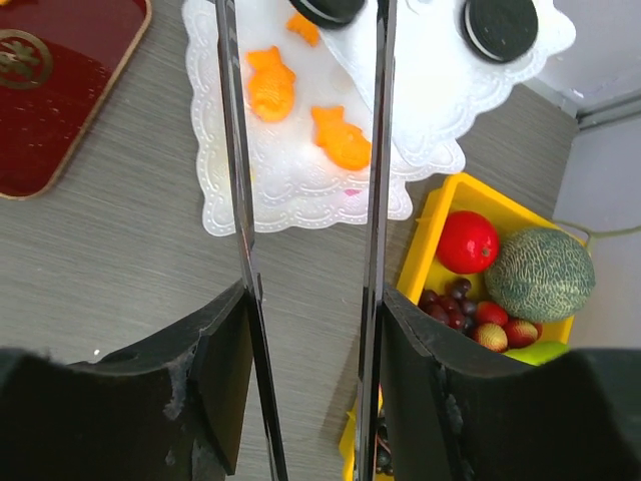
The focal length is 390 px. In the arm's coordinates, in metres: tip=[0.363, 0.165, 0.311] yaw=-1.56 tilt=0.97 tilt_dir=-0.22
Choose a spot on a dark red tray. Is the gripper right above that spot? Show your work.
Dark red tray: at (65, 50)
Spot straight below the gripper: (233, 271)
Gap right in the image ≈ -0.166 m
Gap up in the image ≈ 0.214 m
Image right, in the arm's axes = (cos(yaw), sin(yaw)) = (cos(-1.56), sin(-1.56)) = (0.011, -1.000)
Image up, in the arm's axes = (-sin(yaw), cos(yaw)) = (1.000, 0.011)
Move = gap right * image right + gap up * image up = -0.166 * (0.011, -1.000) + 0.214 * (1.000, 0.011) = (0.212, 0.168) m
Goal = tip + move = (0.363, 0.165) + (0.212, 0.168) = (0.575, 0.333) m
Distance to move = sqrt(0.212^2 + 0.168^2) = 0.270 m
Lined up (within 0.02 m)? 0.270 >= 0.02, so no
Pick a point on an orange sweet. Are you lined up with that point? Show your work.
Orange sweet: at (270, 87)
Spot straight below the gripper: (233, 271)
Gap right in the image ≈ 0.011 m
Gap up in the image ≈ 0.144 m
Image right, in the arm's axes = (cos(yaw), sin(yaw)) = (cos(-1.56), sin(-1.56)) = (0.011, -1.000)
Image up, in the arm's axes = (-sin(yaw), cos(yaw)) = (1.000, 0.011)
Move = gap right * image right + gap up * image up = 0.011 * (0.011, -1.000) + 0.144 * (1.000, 0.011) = (0.144, -0.009) m
Goal = tip + move = (0.363, 0.165) + (0.144, -0.009) = (0.507, 0.156) m
Distance to move = sqrt(0.144^2 + (-0.009)^2) = 0.144 m
Lined up (within 0.02 m)? 0.144 >= 0.02, so no
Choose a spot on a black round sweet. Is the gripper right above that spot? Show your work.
Black round sweet: at (499, 27)
Spot straight below the gripper: (233, 271)
Gap right in the image ≈ 0.118 m
Gap up in the image ≈ 0.144 m
Image right, in the arm's axes = (cos(yaw), sin(yaw)) = (cos(-1.56), sin(-1.56)) = (0.011, -1.000)
Image up, in the arm's axes = (-sin(yaw), cos(yaw)) = (1.000, 0.011)
Move = gap right * image right + gap up * image up = 0.118 * (0.011, -1.000) + 0.144 * (1.000, 0.011) = (0.145, -0.116) m
Goal = tip + move = (0.363, 0.165) + (0.145, -0.116) = (0.508, 0.049) m
Distance to move = sqrt(0.145^2 + (-0.116)^2) = 0.186 m
Lined up (within 0.02 m)? 0.186 >= 0.02, so no
